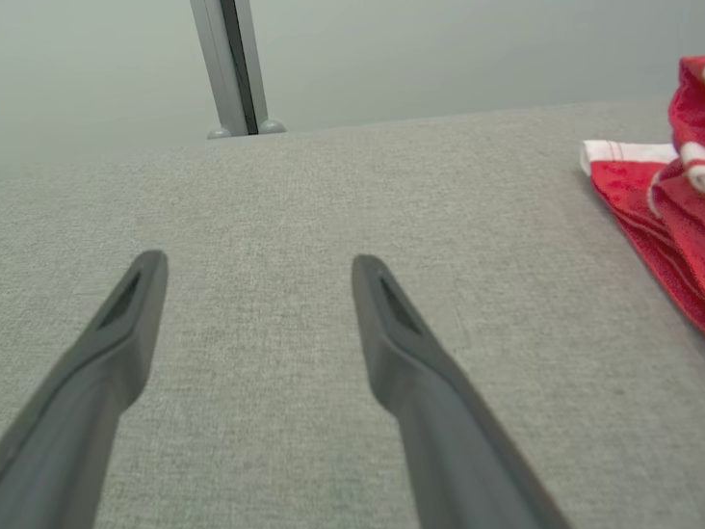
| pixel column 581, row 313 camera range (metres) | 0.201 |
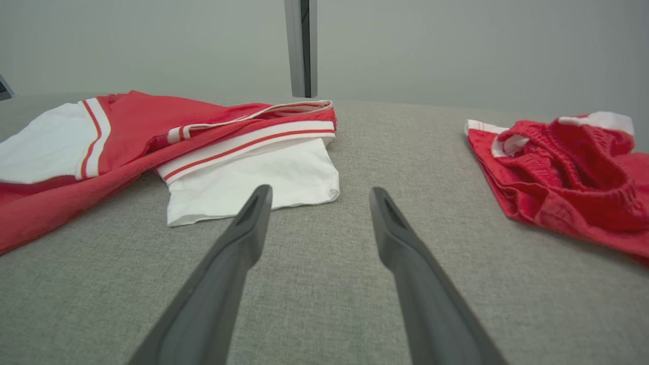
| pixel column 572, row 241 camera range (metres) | 0.171 |
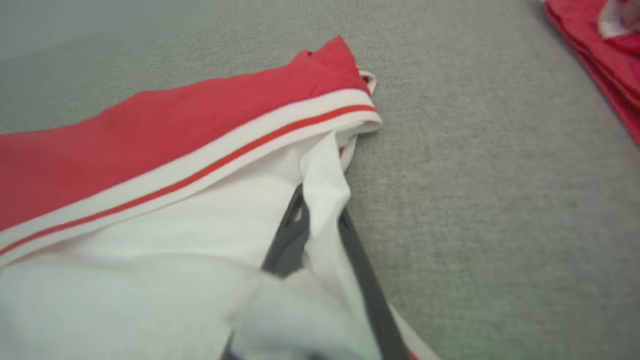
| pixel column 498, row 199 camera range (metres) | 0.085 |
